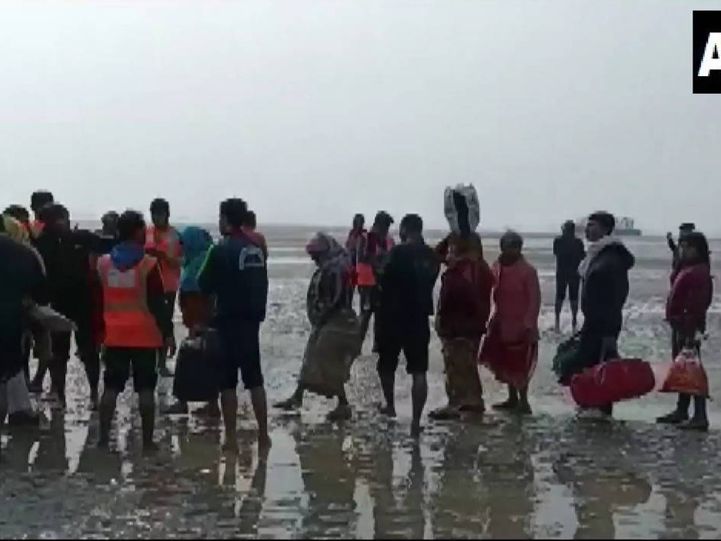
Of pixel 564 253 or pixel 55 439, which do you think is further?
pixel 564 253

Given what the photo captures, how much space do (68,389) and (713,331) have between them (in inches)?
435

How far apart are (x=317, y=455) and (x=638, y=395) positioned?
3311 mm

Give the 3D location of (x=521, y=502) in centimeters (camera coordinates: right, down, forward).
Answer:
(97, 140, 756)

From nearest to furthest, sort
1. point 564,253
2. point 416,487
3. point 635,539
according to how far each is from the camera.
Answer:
point 635,539 < point 416,487 < point 564,253

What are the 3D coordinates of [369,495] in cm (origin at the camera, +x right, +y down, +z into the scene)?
(6, 138, 764)

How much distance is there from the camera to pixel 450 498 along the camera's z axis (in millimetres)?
7616

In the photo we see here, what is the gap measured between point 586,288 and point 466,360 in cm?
125

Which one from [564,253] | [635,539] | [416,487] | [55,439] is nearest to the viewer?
[635,539]

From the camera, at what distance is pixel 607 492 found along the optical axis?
25.9 feet

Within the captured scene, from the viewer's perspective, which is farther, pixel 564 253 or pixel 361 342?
pixel 564 253

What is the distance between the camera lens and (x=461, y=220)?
36.3 feet

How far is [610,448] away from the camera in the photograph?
31.4 ft

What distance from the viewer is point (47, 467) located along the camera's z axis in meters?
8.45

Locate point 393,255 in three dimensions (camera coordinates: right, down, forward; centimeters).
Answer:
(28, -12, 1058)

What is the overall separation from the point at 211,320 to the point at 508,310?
9.27 ft

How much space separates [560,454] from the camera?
9251mm

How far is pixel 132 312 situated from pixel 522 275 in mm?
3888

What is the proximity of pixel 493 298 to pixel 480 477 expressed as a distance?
3.36m

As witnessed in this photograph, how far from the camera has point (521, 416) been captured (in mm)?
11110

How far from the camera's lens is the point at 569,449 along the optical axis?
947 cm

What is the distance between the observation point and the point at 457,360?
1115cm
